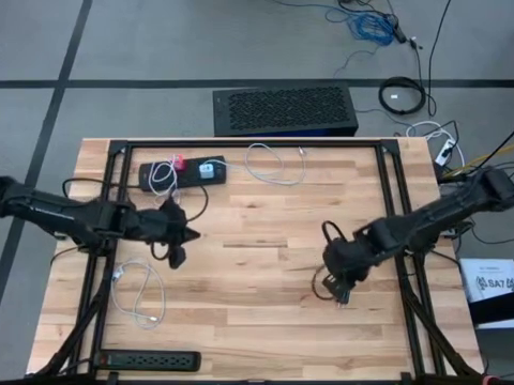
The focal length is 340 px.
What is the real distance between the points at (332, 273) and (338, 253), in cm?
12.0
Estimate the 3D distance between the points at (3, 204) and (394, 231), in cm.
80.4
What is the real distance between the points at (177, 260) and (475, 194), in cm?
64.2
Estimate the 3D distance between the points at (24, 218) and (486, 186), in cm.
102.5
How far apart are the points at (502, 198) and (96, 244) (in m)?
0.944
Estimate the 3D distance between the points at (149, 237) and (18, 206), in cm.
27.5
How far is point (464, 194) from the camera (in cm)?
66.3
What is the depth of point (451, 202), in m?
0.669
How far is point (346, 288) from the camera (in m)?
0.796
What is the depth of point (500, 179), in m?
0.686
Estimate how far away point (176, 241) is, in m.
0.842
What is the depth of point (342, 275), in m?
0.833
